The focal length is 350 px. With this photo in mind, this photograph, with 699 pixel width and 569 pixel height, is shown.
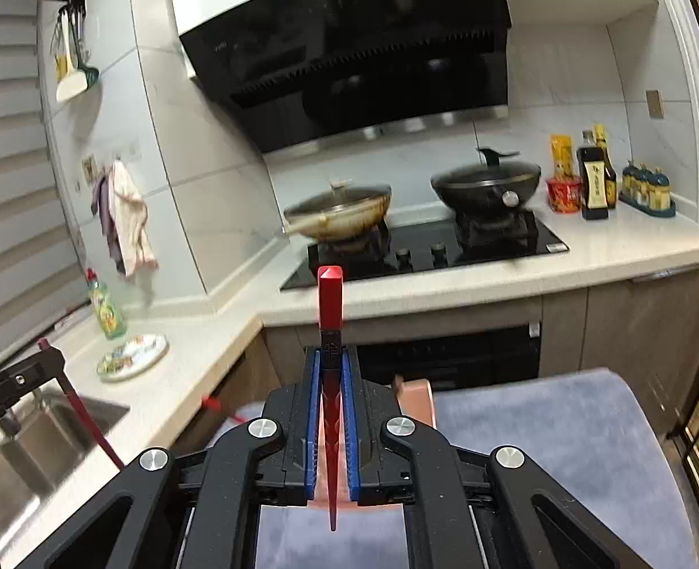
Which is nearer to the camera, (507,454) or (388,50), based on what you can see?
(507,454)

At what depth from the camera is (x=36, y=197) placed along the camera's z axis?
0.754m

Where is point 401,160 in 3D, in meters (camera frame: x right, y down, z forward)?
(0.188, -0.437, 1.190)

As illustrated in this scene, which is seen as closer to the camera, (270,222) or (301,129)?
(301,129)

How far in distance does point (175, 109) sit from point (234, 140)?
11.96 inches

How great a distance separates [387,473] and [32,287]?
1178mm

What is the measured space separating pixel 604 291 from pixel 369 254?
0.647 m

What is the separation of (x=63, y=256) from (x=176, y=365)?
65.5 cm

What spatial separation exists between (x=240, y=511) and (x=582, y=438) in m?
0.473

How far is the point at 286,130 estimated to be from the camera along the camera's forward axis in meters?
1.116

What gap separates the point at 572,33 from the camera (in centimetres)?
83.8

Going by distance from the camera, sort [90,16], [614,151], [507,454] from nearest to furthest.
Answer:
1. [507,454]
2. [90,16]
3. [614,151]

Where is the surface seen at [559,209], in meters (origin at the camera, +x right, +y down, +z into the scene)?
(0.689, -0.238, 0.987)

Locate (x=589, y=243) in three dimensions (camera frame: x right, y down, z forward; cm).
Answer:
(61.3, -9.7, 74.2)

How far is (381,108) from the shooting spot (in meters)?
1.036

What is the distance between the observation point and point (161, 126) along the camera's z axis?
734 millimetres

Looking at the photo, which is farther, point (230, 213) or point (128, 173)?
point (230, 213)

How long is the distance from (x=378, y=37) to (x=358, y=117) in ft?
1.101

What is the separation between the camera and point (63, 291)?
0.868 metres

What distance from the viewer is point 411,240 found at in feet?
3.495

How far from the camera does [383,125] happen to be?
1.089m

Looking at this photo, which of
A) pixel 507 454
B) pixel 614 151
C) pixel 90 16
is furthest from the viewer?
pixel 614 151

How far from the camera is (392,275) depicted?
0.859m
